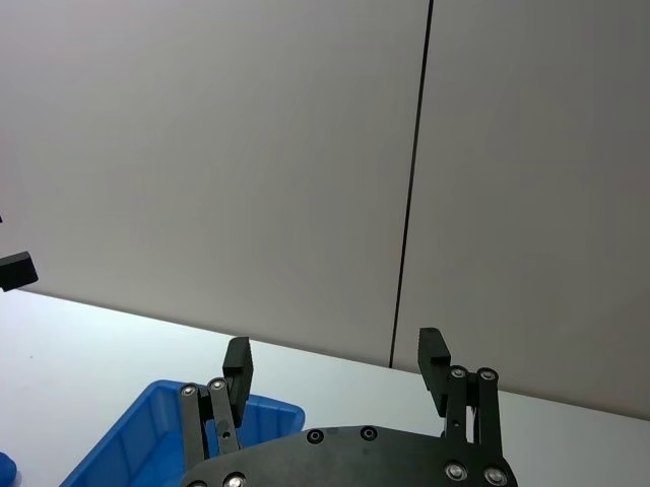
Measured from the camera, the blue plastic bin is 0.422 m away.
